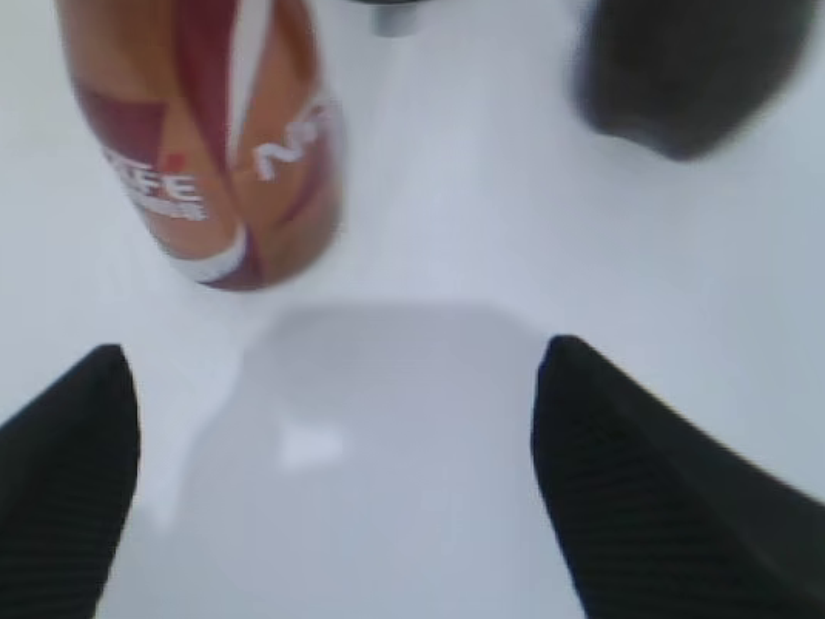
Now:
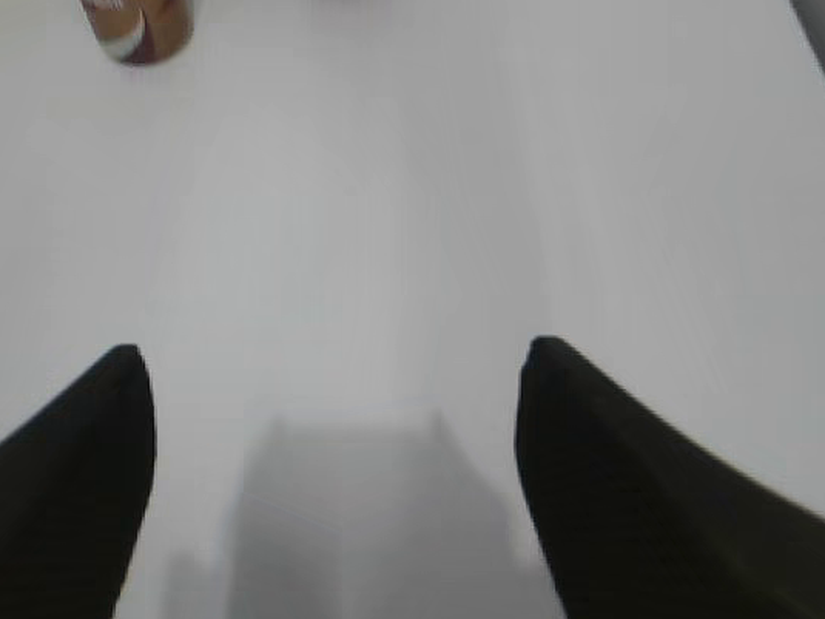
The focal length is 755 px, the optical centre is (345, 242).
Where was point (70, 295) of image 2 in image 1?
out of view
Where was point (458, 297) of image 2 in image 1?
out of view
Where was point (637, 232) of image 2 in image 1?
out of view
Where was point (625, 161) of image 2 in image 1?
out of view
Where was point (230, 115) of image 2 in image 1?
out of view
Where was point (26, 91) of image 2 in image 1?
out of view
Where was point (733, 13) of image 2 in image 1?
out of view
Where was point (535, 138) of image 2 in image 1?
out of view
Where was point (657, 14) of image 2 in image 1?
out of view
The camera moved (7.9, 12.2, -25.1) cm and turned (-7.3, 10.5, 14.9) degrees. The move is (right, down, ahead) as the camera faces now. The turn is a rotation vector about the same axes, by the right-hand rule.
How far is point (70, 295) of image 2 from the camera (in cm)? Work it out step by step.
In image 1: out of view, so can't triangulate
Depth: about 31.5 cm
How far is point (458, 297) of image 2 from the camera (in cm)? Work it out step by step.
In image 1: out of view, so can't triangulate
Depth: about 30.4 cm
